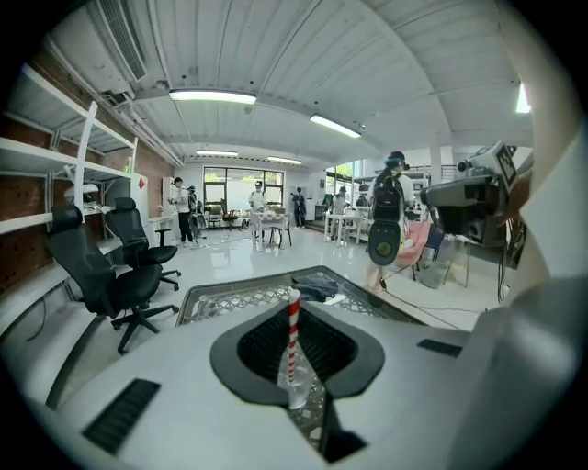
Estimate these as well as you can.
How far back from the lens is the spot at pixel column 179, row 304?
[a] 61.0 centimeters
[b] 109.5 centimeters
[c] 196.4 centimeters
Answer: [b]
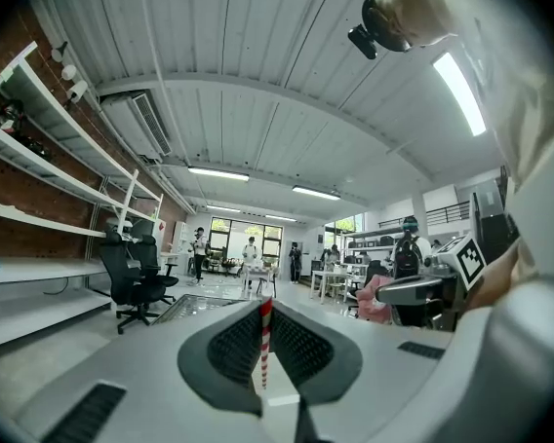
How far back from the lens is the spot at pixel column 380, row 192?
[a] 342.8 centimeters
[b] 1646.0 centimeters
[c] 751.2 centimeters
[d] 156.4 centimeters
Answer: [a]
